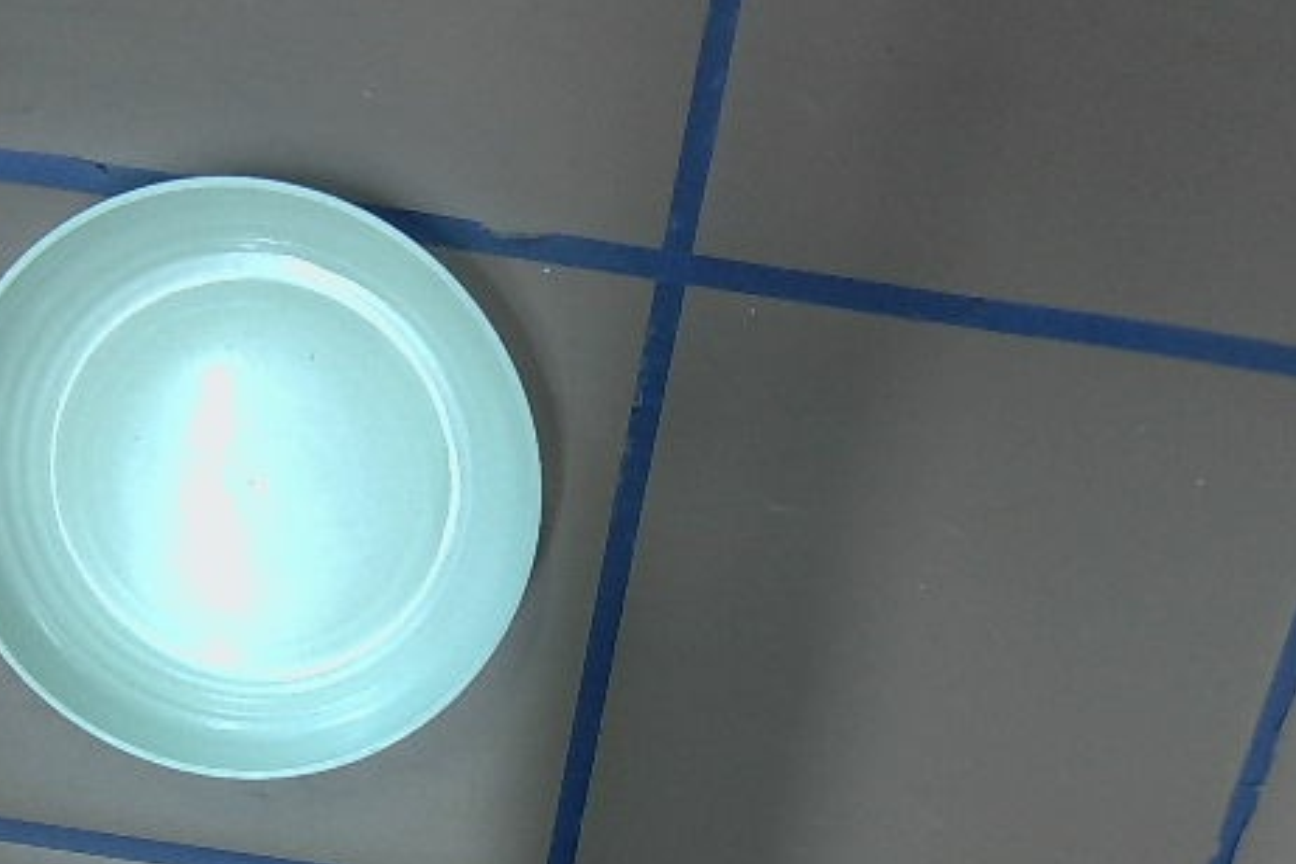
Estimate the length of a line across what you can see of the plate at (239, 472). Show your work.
Actual size ≈ 19.7 cm
Edge pixels: (238, 178), (238, 775)
Size in the image = 775 - 178 = 597 px
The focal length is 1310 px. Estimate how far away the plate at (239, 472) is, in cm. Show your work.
Depth = focal length * actual size / size in the image = 1310 * 19.7 / 597 = 43.2 cm
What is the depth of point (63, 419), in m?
0.438
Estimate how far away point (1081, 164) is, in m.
0.415
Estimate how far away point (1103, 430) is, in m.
0.437
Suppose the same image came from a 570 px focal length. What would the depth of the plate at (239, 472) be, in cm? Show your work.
Depth = focal length * actual size / size in the image = 570 * 19.7 / 597 = 18.8 cm
